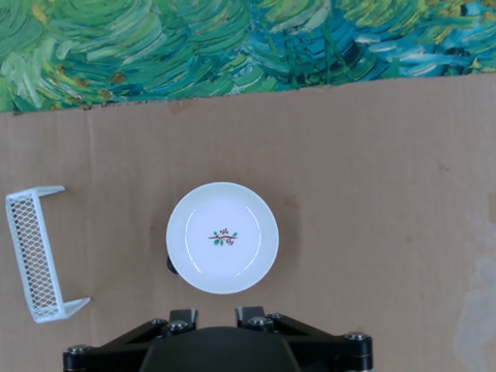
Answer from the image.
the plate width across (inches): 4.1
